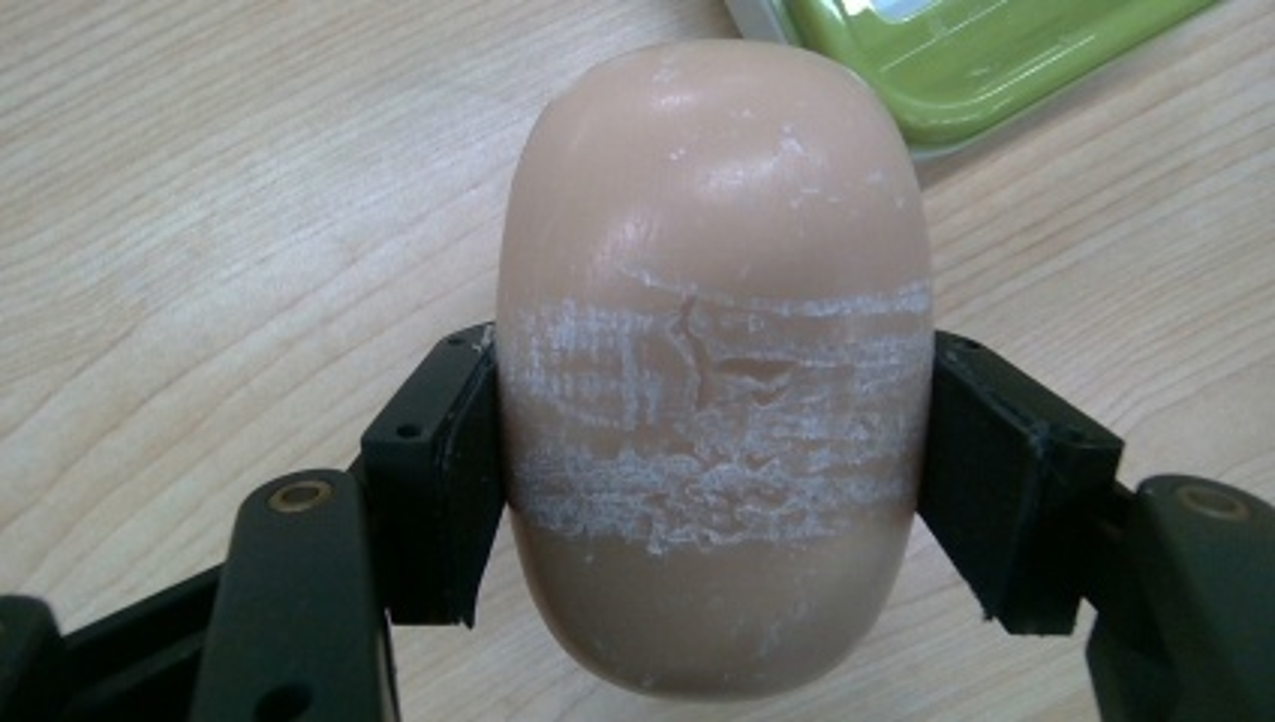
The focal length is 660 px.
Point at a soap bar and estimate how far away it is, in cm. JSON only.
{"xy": [714, 332], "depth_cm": 6.3}
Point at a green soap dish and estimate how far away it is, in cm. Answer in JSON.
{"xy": [936, 37], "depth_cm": 12.8}
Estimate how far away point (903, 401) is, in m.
0.071
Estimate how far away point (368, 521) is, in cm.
6.4
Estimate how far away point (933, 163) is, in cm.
14.0
